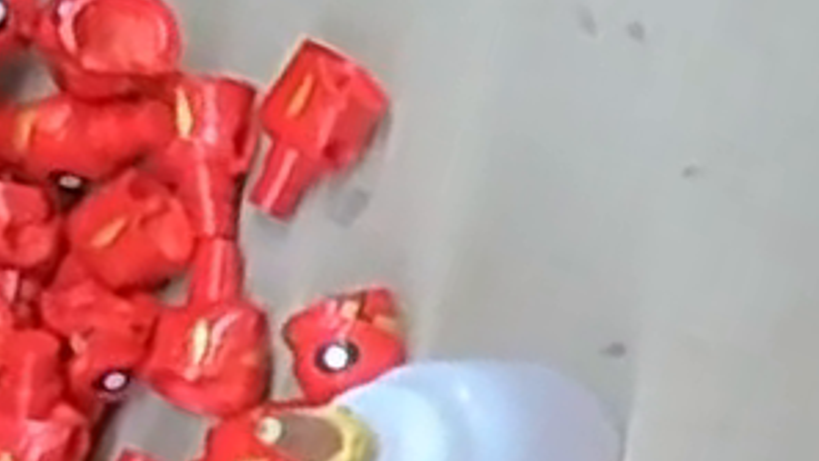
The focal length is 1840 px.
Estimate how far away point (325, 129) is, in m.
0.27
